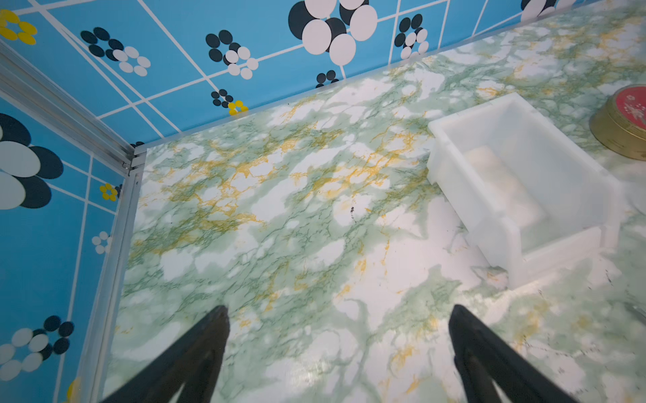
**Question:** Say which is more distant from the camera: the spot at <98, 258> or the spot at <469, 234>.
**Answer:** the spot at <98, 258>

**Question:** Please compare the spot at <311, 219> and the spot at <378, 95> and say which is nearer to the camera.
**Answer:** the spot at <311, 219>

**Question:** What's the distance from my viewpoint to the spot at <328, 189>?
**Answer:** approx. 333 millimeters

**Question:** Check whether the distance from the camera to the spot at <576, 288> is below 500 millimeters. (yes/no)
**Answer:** yes

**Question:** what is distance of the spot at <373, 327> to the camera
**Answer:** approx. 244 millimeters

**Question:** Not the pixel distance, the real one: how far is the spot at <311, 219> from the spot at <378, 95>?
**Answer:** approx. 255 millimeters

